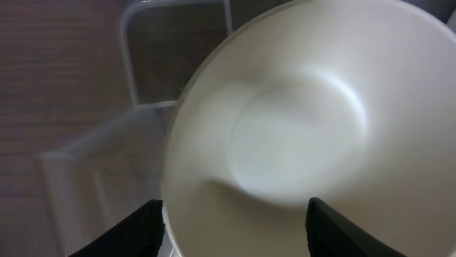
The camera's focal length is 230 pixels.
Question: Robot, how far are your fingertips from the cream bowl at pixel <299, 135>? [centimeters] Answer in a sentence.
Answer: Measured from the fingertips, the cream bowl at pixel <299, 135> is 9.7 centimeters away.

